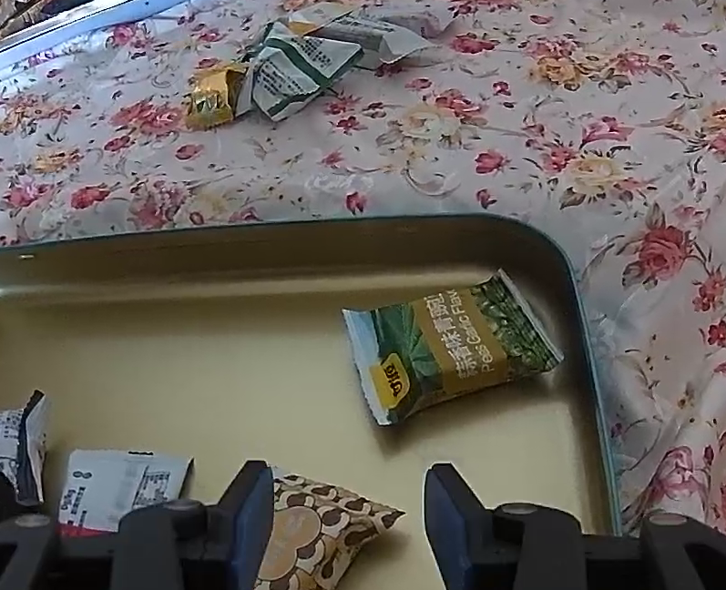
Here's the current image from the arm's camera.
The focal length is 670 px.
**Question:** depth of the spot at (290,358) relative to the spot at (401,484), how much more
A. 43 millimetres
B. 20 millimetres
**Answer:** A.

**Question:** What's the camera depth reading for the spot at (503,420)?
A. 1064 millimetres
B. 112 millimetres
C. 503 millimetres
D. 237 millimetres
**Answer:** D.

**Question:** I'd like the distance from the camera to the spot at (723,25).
A. 354 millimetres
B. 196 millimetres
**Answer:** A.

**Question:** How far is the spot at (290,358) located from the spot at (723,25)?
A. 216 millimetres
B. 327 millimetres
**Answer:** B.

**Question:** What distance separates the spot at (218,195) from the camera?
A. 318 millimetres
B. 476 millimetres
C. 212 millimetres
**Answer:** A.

**Question:** what is distance of the spot at (355,454) to the camera
A. 476 millimetres
B. 118 millimetres
C. 237 millimetres
**Answer:** C.

**Question:** Say the depth of the spot at (50,188).
A. 365 millimetres
B. 2430 millimetres
C. 687 millimetres
D. 1292 millimetres
**Answer:** A.

